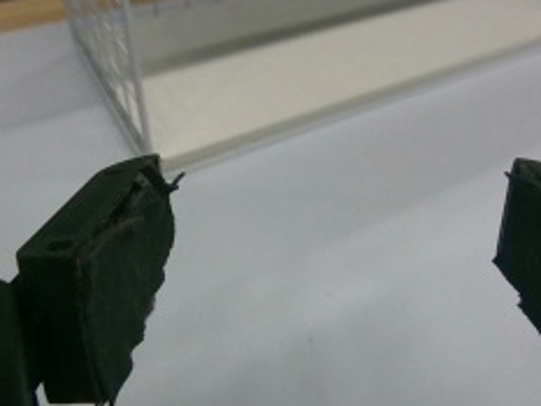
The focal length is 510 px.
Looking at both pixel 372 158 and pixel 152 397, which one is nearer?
pixel 152 397

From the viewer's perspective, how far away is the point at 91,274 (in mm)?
69

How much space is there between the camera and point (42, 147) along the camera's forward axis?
301mm

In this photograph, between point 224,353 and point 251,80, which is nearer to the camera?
point 224,353

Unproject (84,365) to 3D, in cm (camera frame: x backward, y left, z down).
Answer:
(-7.2, 2.6, 2.2)

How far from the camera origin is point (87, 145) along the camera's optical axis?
30.3 cm

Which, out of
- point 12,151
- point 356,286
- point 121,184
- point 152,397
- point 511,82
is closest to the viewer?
point 121,184

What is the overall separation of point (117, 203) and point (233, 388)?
147 millimetres

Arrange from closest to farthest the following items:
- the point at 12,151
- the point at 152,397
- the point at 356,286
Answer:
the point at 152,397
the point at 356,286
the point at 12,151

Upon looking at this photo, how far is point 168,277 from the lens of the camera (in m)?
0.24

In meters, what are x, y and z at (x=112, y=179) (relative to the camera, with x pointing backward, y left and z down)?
(-0.091, 0.028, -0.004)

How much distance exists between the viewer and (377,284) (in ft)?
0.80

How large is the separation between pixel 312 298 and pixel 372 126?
136 millimetres

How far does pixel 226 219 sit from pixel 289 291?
0.176ft

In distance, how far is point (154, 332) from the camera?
0.22m

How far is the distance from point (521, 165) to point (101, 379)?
7.9 centimetres

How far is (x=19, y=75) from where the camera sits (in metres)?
0.35

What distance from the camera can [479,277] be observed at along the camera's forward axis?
24.7 centimetres

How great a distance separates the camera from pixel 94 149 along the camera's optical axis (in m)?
0.30

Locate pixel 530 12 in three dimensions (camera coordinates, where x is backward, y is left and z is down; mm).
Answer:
(-413, -223, -163)

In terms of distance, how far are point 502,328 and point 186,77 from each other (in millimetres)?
233

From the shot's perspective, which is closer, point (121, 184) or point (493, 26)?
point (121, 184)
